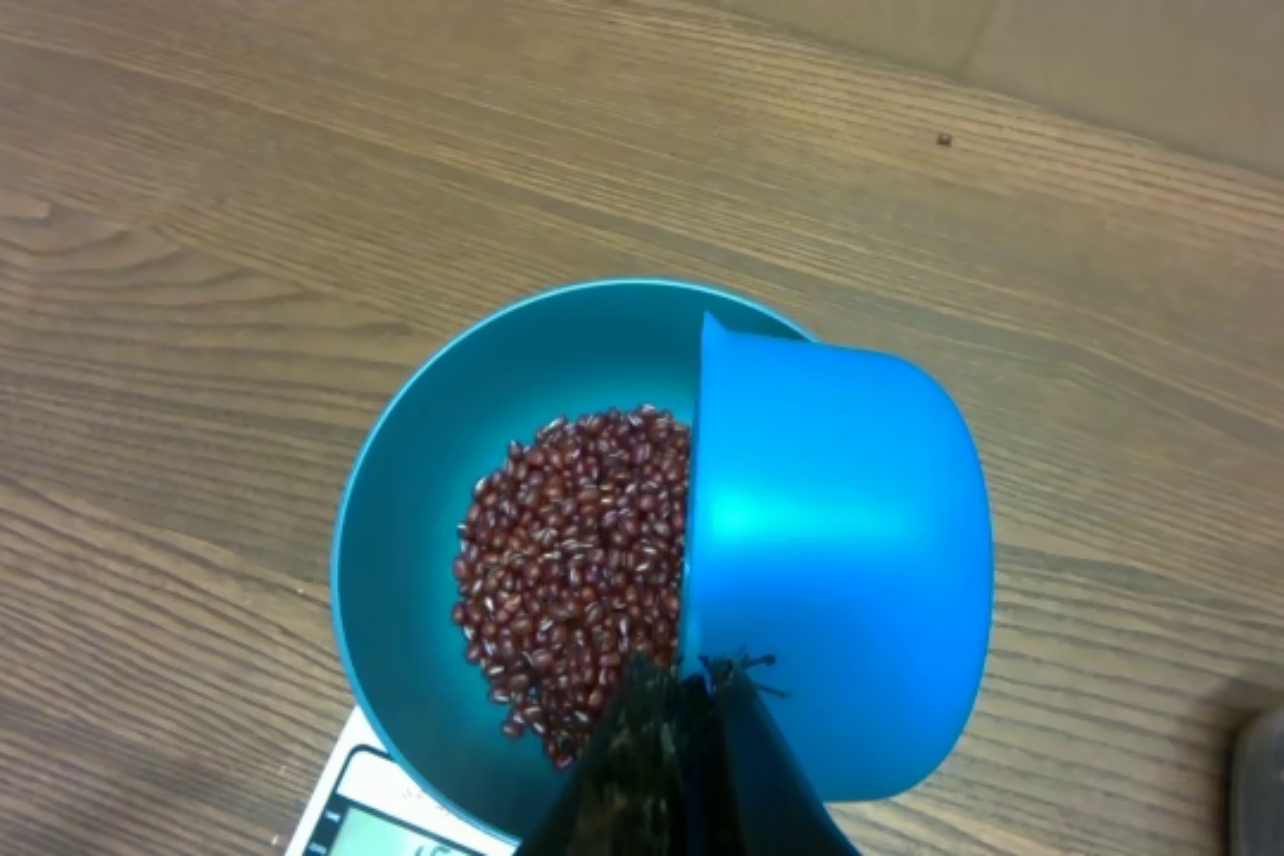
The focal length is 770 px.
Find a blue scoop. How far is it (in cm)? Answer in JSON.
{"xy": [838, 583], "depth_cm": 10.2}
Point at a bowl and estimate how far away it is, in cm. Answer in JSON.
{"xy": [583, 348], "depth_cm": 26.6}
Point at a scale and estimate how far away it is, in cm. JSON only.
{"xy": [372, 816], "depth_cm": 25.7}
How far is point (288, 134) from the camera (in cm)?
38.9
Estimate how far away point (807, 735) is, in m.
0.110
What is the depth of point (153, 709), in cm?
28.0
